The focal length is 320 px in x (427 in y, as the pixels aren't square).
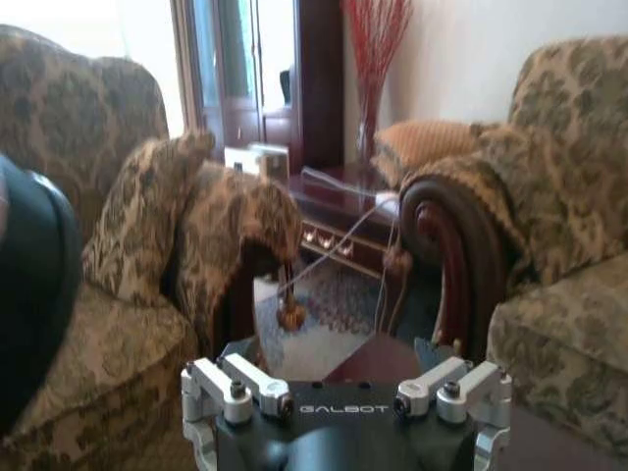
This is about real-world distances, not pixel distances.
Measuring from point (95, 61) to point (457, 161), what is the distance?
1242 millimetres

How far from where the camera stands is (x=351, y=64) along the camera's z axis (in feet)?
7.215

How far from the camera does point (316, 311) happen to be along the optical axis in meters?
1.760

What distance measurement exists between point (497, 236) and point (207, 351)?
0.814 meters

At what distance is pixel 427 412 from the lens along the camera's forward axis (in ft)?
0.392

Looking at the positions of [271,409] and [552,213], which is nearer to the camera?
[271,409]

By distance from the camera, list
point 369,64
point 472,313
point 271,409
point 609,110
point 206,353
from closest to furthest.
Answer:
point 271,409 < point 206,353 < point 472,313 < point 609,110 < point 369,64

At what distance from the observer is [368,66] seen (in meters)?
1.875

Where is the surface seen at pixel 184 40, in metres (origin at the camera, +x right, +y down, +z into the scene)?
(-1.257, -1.408, 2.995)

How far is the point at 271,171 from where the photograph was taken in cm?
186.1

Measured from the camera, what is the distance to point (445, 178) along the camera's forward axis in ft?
3.060

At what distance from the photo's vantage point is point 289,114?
211.8cm

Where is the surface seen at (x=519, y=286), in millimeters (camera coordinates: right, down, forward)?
(557, 96, 878)

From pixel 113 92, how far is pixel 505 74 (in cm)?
171.6

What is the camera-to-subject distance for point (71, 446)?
59.3 cm

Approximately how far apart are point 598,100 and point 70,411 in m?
1.640

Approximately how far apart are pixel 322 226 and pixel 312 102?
921 millimetres

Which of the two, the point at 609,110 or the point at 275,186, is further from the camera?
the point at 609,110

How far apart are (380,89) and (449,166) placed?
107.7cm

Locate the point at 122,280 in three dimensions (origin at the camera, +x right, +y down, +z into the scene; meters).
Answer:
(-0.514, 0.080, 0.831)

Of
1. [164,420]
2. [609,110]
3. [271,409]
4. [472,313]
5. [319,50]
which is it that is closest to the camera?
[271,409]

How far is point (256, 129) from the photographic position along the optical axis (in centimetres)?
243.1

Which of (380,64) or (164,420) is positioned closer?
(164,420)
